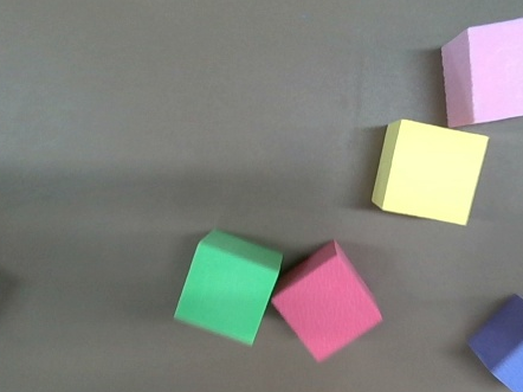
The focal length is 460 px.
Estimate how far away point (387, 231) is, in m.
0.381
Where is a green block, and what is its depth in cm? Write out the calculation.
Pixel: (234, 271)
Endpoints: (189, 271), (268, 300)
Size in pixels = √((268 - 189)² + (300 - 271)²) = 84 px
Real size ≈ 5.9 cm
Depth = focal length · real size / size in pixels = 460 · 5.9 / 84 = 32.3 cm
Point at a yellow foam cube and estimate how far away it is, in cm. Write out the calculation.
Pixel: (428, 171)
Endpoints: (420, 215), (438, 127)
Size in pixels = √((438 - 420)² + (215 - 127)²) = 90 px
Real size ≈ 6.0 cm
Depth = focal length · real size / size in pixels = 460 · 6.0 / 90 = 30.7 cm
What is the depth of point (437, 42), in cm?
34.5
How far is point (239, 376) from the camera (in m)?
0.414
